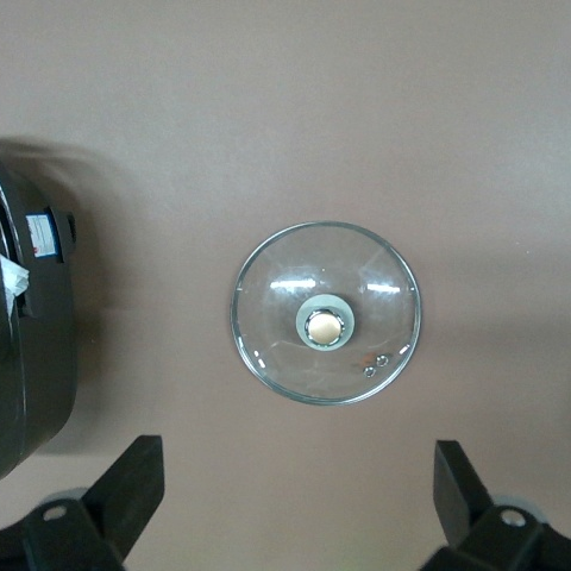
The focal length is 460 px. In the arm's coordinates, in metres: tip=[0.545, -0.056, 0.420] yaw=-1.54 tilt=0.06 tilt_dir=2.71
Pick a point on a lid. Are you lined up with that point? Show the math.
Lid: at (326, 300)
Going straight down, the gripper lands at: (329, 294)
Offset right in the image ≈ -0.004 m
Offset up in the image ≈ -0.006 m
Image right, in the arm's axes = (cos(yaw), sin(yaw)) = (cos(-1.54), sin(-1.54)) = (0.031, -1.000)
Image up, in the arm's axes = (-sin(yaw), cos(yaw)) = (1.000, 0.031)
Move = offset right × image right + offset up × image up = -0.004 × (0.031, -1.000) + (-0.006) × (1.000, 0.031) = (-0.006, 0.004) m
Goal = tip + move = (0.545, -0.056) + (-0.006, 0.004) = (0.539, -0.052) m
Distance to move = √((-0.006)² + 0.004²) = 0.007 m
Lined up (within 0.02 m)? 0.007 < 0.02, so yes
